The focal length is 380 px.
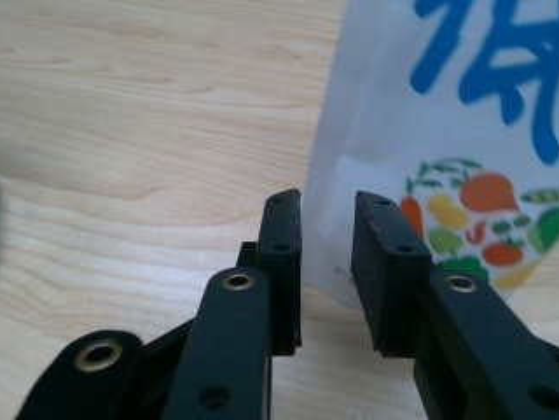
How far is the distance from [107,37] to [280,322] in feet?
1.039

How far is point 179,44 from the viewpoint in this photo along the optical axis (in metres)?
0.305

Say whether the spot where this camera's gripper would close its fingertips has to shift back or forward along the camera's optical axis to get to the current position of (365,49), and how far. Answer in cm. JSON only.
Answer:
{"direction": "back", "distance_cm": 1.9}

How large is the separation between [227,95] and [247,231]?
117 millimetres

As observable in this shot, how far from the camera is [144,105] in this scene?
0.823 feet

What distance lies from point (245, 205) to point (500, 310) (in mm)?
145

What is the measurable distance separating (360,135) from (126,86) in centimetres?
21.4

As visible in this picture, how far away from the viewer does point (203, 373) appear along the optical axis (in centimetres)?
5.2

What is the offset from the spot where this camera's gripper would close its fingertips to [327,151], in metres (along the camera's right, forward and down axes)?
(0.001, 0.002, -0.024)

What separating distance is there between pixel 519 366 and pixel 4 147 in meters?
0.264

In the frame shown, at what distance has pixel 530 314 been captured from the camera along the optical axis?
15.3 centimetres

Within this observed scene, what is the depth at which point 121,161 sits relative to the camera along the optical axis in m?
0.216

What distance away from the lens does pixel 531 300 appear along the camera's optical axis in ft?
0.518

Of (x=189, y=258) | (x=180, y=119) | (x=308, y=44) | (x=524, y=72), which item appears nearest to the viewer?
(x=524, y=72)

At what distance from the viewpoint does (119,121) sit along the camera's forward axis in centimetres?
24.0

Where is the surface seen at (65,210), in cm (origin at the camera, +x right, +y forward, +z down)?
(-10.6, 19.3, 0.0)

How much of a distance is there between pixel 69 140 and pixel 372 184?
0.201 m

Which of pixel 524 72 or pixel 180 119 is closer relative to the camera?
pixel 524 72

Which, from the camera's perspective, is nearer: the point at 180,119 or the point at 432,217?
the point at 432,217

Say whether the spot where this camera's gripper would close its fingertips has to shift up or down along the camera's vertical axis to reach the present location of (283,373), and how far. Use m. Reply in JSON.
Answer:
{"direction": "down", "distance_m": 0.054}

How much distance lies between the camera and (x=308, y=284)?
16.1 centimetres

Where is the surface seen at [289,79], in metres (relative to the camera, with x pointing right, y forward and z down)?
(0.007, 0.271, -0.093)

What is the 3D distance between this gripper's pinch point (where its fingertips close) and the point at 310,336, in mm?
57

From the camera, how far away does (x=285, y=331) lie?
8.1 cm

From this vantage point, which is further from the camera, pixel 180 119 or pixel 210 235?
pixel 180 119

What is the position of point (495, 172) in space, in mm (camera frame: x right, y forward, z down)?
(54, 93, -9)

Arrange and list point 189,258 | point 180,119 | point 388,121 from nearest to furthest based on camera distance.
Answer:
point 388,121
point 189,258
point 180,119
